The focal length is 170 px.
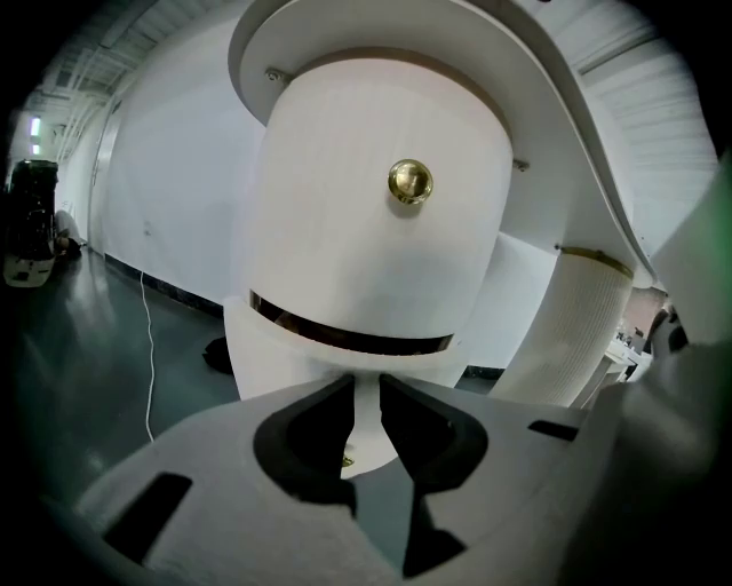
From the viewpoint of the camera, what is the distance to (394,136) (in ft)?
0.302

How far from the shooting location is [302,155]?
0.103 metres

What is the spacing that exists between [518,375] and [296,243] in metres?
0.760

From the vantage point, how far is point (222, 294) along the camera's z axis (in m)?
0.737

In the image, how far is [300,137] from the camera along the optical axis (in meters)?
0.100

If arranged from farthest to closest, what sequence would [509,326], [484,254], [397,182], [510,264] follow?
[509,326] → [510,264] → [484,254] → [397,182]

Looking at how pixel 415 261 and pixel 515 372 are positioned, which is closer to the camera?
pixel 415 261

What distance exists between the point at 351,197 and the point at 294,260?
0.201 feet

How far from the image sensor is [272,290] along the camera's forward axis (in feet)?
0.448

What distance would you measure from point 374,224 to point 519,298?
39.04 inches

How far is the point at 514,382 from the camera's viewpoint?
46.6cm

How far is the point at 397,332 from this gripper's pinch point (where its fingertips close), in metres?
0.036

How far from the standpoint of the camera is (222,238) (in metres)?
0.655

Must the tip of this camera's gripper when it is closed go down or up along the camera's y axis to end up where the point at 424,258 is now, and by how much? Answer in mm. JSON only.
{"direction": "up", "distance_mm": 77}

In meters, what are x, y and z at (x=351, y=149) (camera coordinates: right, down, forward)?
(-0.010, -0.096, 0.097)

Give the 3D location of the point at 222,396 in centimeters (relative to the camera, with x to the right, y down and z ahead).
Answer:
(-48.2, 35.3, 42.2)

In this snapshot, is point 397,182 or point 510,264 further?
point 510,264

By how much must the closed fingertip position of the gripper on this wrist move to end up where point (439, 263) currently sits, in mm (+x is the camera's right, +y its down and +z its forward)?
(47, -74, 13)

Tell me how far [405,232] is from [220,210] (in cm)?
93.5

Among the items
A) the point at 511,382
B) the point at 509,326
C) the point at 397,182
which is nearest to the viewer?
the point at 397,182

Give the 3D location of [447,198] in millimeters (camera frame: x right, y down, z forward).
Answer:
(59, -68, 110)

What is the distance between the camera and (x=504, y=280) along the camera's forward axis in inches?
27.19

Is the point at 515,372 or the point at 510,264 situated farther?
the point at 510,264

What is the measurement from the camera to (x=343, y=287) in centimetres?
12.2

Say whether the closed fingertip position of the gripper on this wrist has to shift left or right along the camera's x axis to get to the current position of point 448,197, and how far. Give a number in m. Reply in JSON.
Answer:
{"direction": "right", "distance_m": 0.052}

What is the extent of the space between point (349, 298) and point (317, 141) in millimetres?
117

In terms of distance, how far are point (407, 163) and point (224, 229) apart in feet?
2.968
